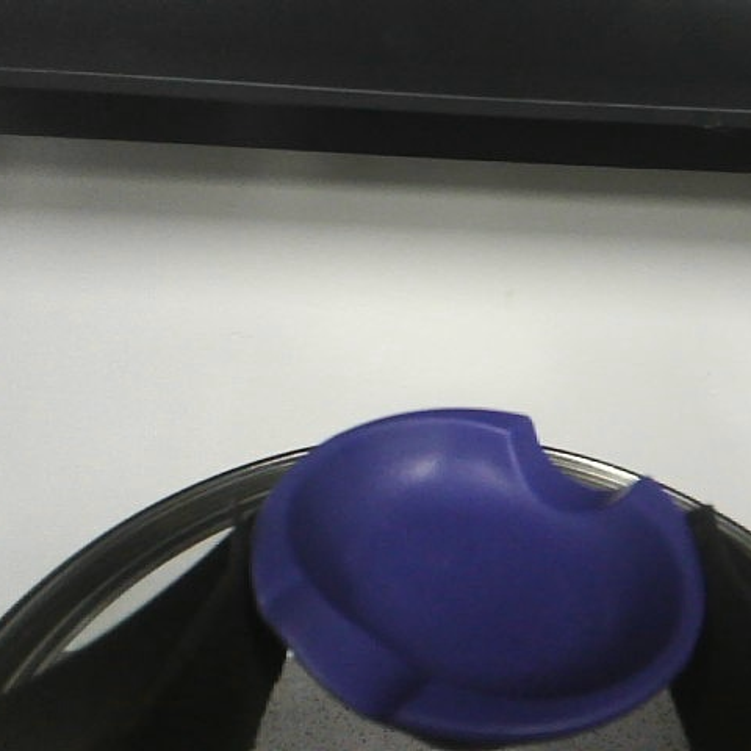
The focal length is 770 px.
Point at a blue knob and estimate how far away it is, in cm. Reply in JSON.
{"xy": [473, 595], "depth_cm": 10.8}
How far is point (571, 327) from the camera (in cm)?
37.5
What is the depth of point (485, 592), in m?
0.108
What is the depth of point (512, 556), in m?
0.113
